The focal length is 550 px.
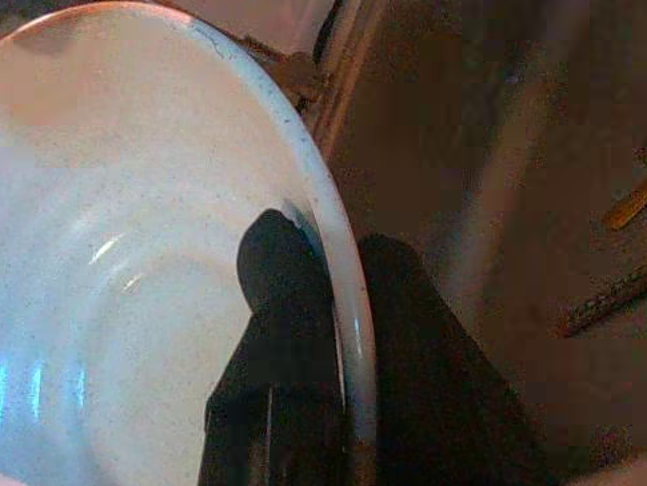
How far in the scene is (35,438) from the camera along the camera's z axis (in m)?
0.154

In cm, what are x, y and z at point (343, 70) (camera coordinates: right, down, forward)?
(1.8, -15.3, 47.8)

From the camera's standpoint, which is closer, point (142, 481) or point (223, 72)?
point (223, 72)

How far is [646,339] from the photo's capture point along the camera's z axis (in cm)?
33.9

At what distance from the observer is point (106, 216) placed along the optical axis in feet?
0.508

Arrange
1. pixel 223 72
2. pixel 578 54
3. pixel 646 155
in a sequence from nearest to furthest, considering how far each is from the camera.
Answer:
pixel 223 72 < pixel 646 155 < pixel 578 54

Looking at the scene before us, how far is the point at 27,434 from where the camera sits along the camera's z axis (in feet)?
0.507

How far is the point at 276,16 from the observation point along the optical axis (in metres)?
0.535

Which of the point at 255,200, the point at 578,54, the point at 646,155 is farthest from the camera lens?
the point at 578,54

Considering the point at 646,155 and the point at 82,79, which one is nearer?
the point at 82,79

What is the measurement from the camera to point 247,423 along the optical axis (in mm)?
61

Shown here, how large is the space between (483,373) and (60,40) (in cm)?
11.2

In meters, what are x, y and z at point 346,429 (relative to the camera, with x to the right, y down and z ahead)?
(0.003, 0.023, 0.066)

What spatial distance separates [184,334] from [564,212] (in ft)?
1.206

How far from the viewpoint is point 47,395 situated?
0.158 metres

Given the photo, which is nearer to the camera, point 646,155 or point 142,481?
point 142,481

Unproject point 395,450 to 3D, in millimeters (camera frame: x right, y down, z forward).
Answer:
(8, 24, 64)

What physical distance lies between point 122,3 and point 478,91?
0.438 meters

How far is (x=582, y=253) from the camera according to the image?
1.320 feet

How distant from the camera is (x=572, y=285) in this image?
399 mm

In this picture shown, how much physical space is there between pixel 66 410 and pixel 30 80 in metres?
0.094

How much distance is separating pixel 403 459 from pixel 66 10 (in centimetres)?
11.3

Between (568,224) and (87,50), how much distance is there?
389 mm
